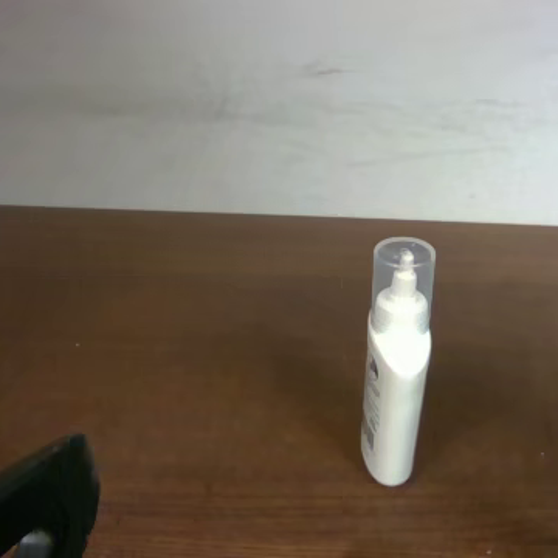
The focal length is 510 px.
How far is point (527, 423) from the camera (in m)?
0.334
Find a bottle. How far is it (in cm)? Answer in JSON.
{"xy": [399, 338], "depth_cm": 24.5}
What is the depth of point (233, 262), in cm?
51.4
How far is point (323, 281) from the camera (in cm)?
48.9
